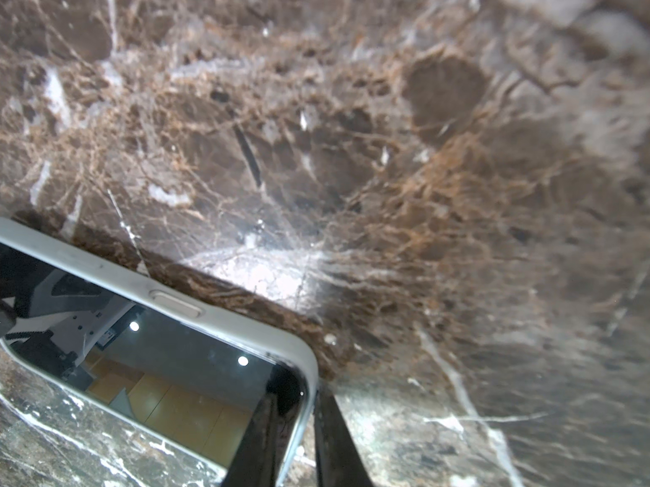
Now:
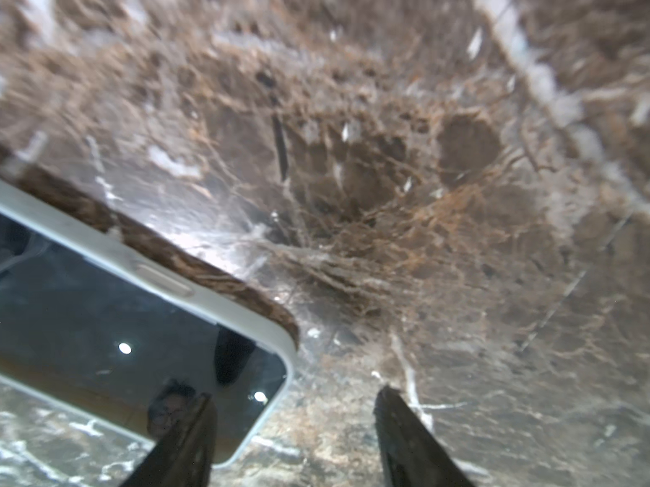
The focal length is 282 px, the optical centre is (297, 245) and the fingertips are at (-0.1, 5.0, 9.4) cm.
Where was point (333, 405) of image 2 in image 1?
[374, 420]
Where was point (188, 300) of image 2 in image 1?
[199, 321]
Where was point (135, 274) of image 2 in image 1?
[155, 302]
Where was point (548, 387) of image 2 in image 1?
out of view
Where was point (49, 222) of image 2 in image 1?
[88, 268]
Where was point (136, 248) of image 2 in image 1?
[158, 278]
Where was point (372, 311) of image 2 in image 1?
[386, 307]
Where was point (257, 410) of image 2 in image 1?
[290, 428]
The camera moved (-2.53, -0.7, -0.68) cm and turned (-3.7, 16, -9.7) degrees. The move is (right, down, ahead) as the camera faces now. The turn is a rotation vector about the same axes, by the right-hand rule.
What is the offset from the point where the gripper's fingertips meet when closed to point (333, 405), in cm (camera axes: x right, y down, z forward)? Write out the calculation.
Same point in image 1: (374, 420)
Lens distortion: small
With the camera's turn undone = (374, 420) rotated by (3.7, -16, 9.7) degrees = (265, 396)
Shift in x = 265 - 333 = -68 px
Pixels from centre = 265 - 297 = -32 px
Depth = (focal length * move right - pixels from centre * move ahead) / shift = (282 * (-2.53) - (-32) * (-0.68)) / (-68) = (-713.46 - 21.76) / (-68) = -735.22 / (-68) = 10.8 cm
Right of the camera ~ 1.4 cm
Down from the camera ~ 5.7 cm
Offset = (right, down, depth) - fingertips = (1.4, 5.7, 10.8) - (-0.1, 5.0, 9.4) = (1.5, 0.7, 1.4) cm
Is that point where the fingertips would close? maybe
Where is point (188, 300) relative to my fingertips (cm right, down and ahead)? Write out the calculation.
Same point in image 1: (199, 321)
Lens distortion: small
With the camera's turn undone = (199, 321) rotated by (3.7, -16, 9.7) degrees = (89, 285)
Shift in x = 89 - 188 = -99 px
Pixels from centre = 89 - 297 = -208 px
Depth = (focal length * move right - pixels from centre * move ahead) / shift = (282 * (-2.53) - (-208) * (-0.68)) / (-99) = (-713.46 - 141.44) / (-99) = -854.9 / (-99) = 8.6 cm
Right of the camera = (x - centre x) * depth / focal length = (188 - 297) * 8.6 / 282 = -3.3 cm
Down from the camera = (y - centre y) * depth / focal length = (300 - 245) * 8.6 / 282 = 1.7 cm
Offset = (right, down, depth) - fingertips = (-3.3, 1.7, 8.6) - (-0.1, 5.0, 9.4) = (-3.2, -3.3, -0.8) cm
Is that point where the fingertips would close? no
